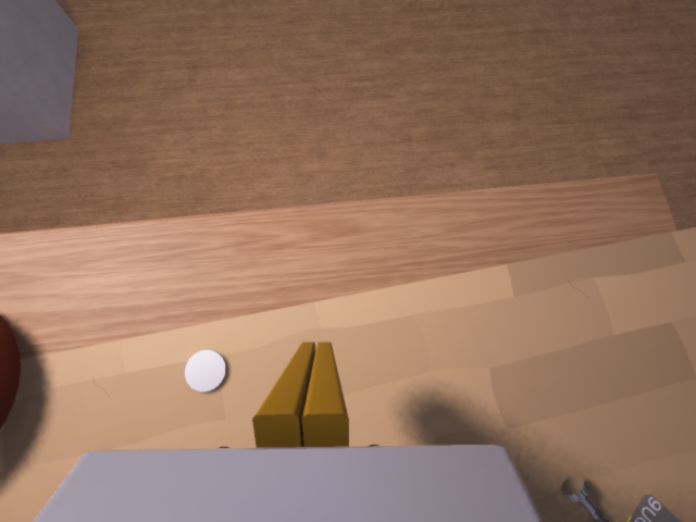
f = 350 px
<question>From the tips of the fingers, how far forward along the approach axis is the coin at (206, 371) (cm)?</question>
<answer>approx. 3.0 cm</answer>
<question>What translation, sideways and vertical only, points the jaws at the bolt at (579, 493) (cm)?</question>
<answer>11.7 cm right, then 7.1 cm down</answer>
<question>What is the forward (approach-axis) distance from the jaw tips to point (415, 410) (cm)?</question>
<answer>approx. 2.1 cm</answer>
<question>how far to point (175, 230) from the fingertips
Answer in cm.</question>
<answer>approx. 11.7 cm</answer>
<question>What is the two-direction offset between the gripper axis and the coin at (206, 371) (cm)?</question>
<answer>5.9 cm left, then 3.2 cm down</answer>
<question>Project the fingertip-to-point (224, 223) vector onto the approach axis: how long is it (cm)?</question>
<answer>approx. 8.1 cm</answer>
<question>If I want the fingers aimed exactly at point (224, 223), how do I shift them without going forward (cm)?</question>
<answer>5.6 cm left, then 3.0 cm up</answer>
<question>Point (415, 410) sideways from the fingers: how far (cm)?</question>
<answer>4.7 cm right</answer>
